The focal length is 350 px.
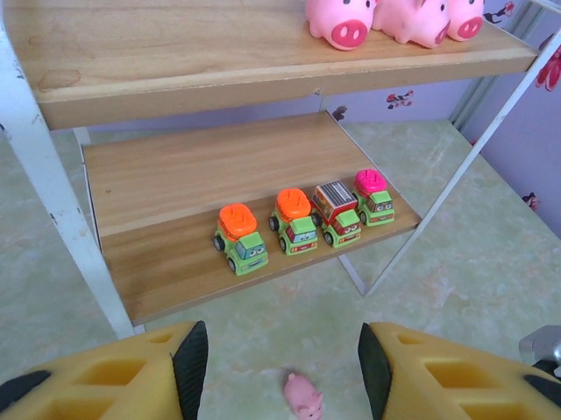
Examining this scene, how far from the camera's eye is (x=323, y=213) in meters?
0.306

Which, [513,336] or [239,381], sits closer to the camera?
[239,381]

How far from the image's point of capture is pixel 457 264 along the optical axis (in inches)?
20.91

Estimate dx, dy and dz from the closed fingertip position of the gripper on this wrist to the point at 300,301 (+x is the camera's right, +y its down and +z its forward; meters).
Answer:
(0.024, 0.089, 0.351)

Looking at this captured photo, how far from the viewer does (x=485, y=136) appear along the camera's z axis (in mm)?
262

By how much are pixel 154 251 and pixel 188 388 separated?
21.3 cm

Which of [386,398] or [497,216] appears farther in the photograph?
[497,216]

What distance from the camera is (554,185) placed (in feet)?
2.101

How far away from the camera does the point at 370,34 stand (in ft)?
0.630

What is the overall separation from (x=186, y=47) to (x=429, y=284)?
47.1 centimetres

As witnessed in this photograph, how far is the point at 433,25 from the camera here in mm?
179

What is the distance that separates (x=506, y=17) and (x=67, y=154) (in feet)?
2.691

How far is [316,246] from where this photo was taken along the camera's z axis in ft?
0.975

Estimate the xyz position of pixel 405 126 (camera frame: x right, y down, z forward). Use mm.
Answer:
(278, -186, 765)

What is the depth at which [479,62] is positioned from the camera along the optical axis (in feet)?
0.643

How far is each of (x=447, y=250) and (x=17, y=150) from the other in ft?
1.859

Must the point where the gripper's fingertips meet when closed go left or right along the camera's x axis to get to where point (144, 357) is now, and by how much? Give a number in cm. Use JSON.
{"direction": "left", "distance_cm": 2.9}

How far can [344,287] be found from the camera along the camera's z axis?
18.52 inches

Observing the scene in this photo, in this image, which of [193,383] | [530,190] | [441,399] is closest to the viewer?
[441,399]

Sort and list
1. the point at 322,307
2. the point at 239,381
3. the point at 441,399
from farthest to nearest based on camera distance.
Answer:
1. the point at 322,307
2. the point at 239,381
3. the point at 441,399

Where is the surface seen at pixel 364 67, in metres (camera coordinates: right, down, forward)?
(0.040, -0.068, 0.164)

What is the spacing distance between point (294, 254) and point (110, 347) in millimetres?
223

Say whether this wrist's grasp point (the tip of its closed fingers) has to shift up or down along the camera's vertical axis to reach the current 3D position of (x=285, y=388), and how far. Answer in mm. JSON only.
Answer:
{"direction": "down", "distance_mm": 159}

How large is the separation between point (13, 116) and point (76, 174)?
0.475 metres

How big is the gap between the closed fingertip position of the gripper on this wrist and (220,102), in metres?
0.089

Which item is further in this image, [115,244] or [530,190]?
[530,190]

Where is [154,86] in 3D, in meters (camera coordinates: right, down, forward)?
(-0.046, -0.045, 0.125)
